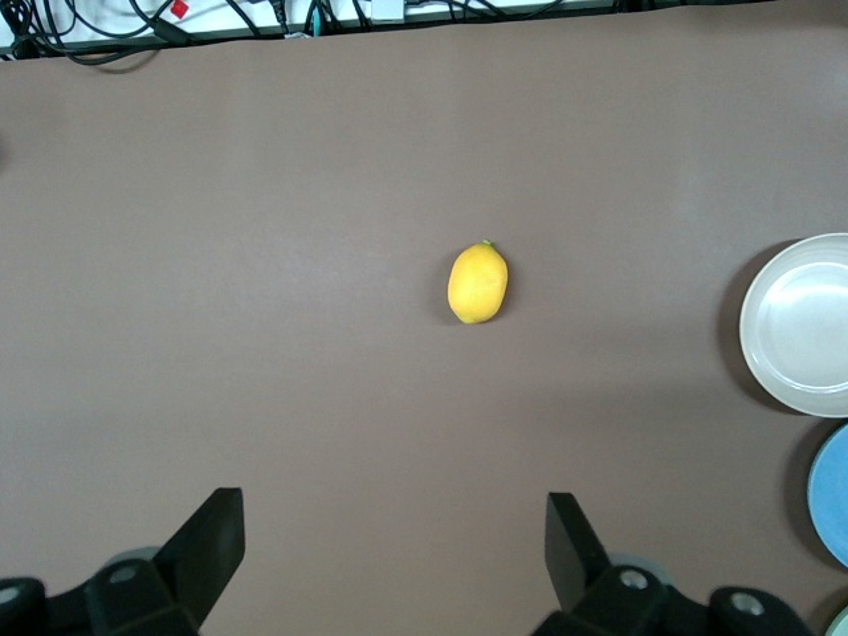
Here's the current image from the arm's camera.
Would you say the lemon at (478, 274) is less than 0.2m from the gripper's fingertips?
No.
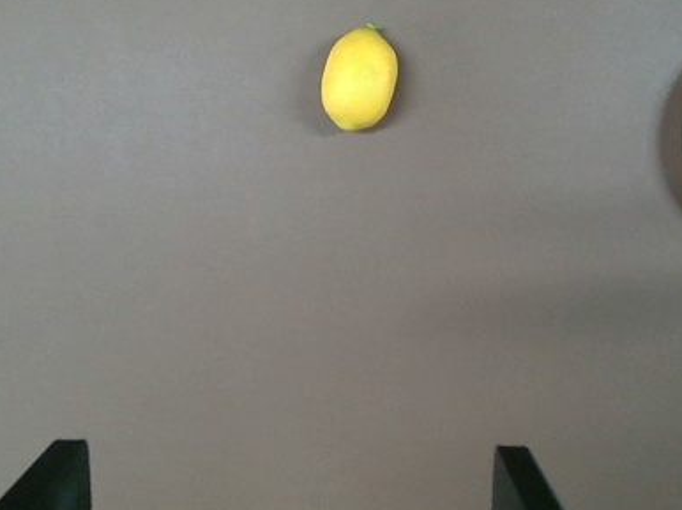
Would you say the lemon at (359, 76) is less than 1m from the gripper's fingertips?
Yes.
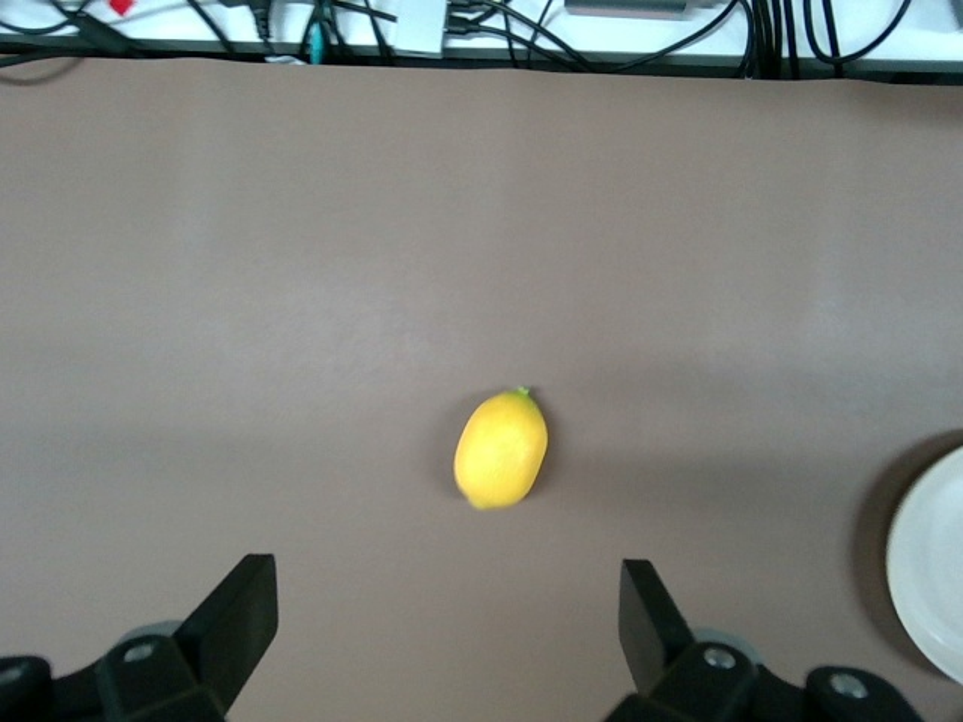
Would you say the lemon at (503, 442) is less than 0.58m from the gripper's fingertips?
Yes.
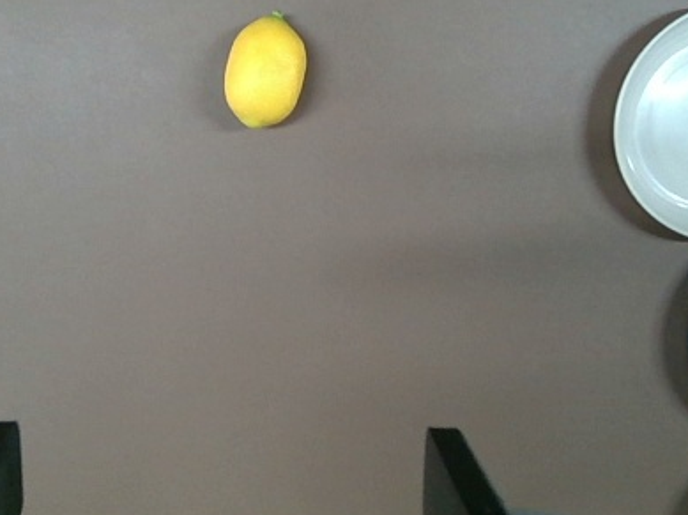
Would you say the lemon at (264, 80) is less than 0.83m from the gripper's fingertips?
Yes.
